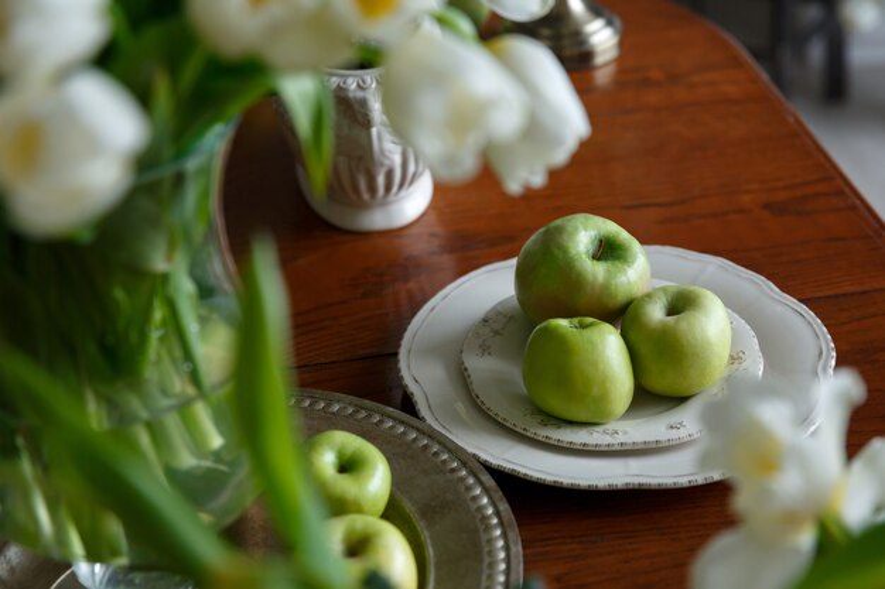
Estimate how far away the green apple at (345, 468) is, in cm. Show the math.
Edge pixels: (340, 430), (340, 515)
Physical size: about 4.9 cm
Apparent size = 515 - 430 = 85 px
Focal length: about 1940 px
Depth = focal length * physical size / apparent size = 1940 * 4.9 / 85 = 111.8 cm
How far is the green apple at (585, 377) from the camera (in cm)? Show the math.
Edge pixels: (522, 370), (633, 370)
Physical size: about 6.8 cm
Apparent size = 633 - 522 = 111 px
Depth = focal length * physical size / apparent size = 1940 * 6.8 / 111 = 118.8 cm
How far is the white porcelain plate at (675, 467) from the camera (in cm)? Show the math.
Edge pixels: (400, 377), (834, 358)
Physical size: about 27.9 cm
Apparent size = sqrt((834 - 400)^2 + (377 - 358)^2) = 434 px
Depth = focal length * physical size / apparent size = 1940 * 27.9 / 434 = 124.7 cm
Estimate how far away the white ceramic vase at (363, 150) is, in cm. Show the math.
Edge pixels: (329, 71), (408, 225)
Physical size: about 12.6 cm
Apparent size = sqrt((408 - 329)^2 + (225 - 71)^2) = 173 px
Depth = focal length * physical size / apparent size = 1940 * 12.6 / 173 = 141.3 cm
